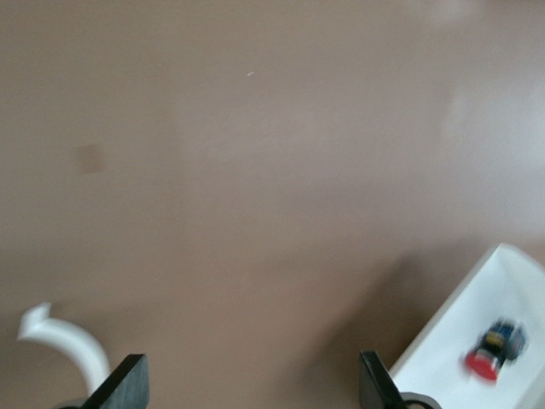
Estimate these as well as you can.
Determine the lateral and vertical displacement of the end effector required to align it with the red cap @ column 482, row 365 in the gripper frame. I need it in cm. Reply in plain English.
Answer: The alignment correction needed for the red cap @ column 482, row 365 in the gripper frame is 25.3 centimeters right and 12.5 centimeters down.
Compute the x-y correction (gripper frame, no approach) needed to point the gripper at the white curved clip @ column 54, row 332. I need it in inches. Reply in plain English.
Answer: The in-plane displacement from the gripper axis to the white curved clip @ column 54, row 332 amounts to 9.5 inches left and 3.1 inches down.
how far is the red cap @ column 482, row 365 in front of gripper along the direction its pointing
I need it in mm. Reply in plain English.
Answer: The forward offset of the red cap @ column 482, row 365 from the gripper's fingertips along the tool axis is 247 millimeters.
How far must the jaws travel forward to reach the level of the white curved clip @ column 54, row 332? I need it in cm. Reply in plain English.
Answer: The remaining forward travel before the fingers are even with the white curved clip @ column 54, row 332 is 22.7 centimeters.
